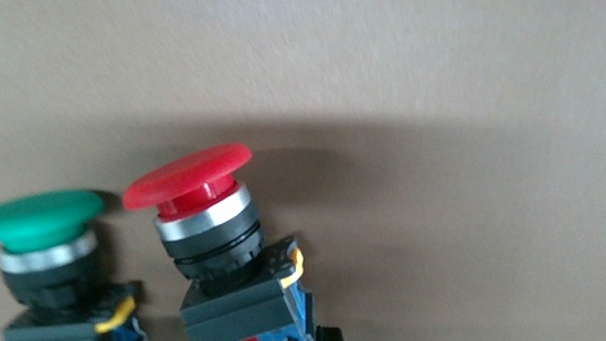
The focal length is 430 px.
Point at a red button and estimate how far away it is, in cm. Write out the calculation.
Location: (190, 184)
Edge pixels: (134, 209), (247, 160)
Size in the image = sqrt((247 - 134)^2 + (209 - 160)^2) = 123 px
Real size: about 3.5 cm
Distance = focal length * real size / size in the image = 430 * 3.5 / 123 = 12.2 cm
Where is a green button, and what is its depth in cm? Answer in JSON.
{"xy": [33, 223], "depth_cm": 12.7}
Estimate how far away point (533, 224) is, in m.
0.15
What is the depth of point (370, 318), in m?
0.16
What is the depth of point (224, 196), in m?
0.12
